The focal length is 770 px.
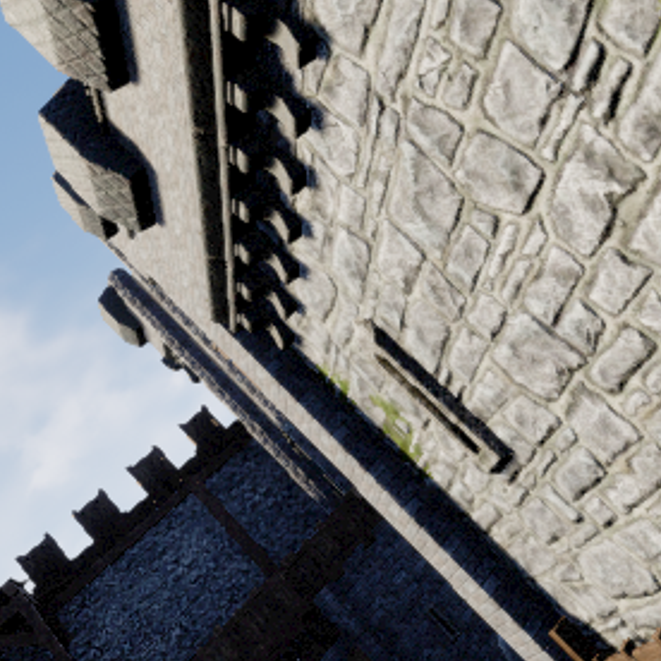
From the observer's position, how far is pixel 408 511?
1166 cm

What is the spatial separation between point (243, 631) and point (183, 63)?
14.1 meters

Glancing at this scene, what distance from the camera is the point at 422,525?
38.0 ft

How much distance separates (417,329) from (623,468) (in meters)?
2.69

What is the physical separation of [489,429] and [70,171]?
7.19m

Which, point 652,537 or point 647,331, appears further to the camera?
point 652,537

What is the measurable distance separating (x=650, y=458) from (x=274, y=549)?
67.1 ft

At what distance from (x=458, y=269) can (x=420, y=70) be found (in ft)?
7.14

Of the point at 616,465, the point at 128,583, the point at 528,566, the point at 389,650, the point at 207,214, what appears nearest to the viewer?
the point at 616,465

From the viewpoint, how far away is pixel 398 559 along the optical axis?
19300 millimetres

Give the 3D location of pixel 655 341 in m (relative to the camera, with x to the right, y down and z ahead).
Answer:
(2.60, 0.09, 5.94)

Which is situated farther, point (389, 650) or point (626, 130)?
point (389, 650)

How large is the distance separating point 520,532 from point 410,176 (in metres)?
5.50

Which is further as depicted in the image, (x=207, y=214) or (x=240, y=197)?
(x=207, y=214)

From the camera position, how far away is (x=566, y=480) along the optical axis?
8498 mm

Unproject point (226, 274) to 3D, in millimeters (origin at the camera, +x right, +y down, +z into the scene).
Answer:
(-1465, -878, 11458)

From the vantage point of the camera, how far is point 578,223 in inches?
225

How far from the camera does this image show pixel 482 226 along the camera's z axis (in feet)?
21.9

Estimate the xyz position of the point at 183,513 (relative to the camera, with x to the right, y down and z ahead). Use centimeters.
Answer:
(-447, 556, 2655)

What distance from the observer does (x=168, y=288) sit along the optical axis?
13.8m

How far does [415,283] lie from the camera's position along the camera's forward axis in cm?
826

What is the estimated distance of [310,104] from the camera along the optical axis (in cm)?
755

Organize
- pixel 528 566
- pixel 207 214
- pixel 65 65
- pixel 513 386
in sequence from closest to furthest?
pixel 513 386, pixel 65 65, pixel 207 214, pixel 528 566
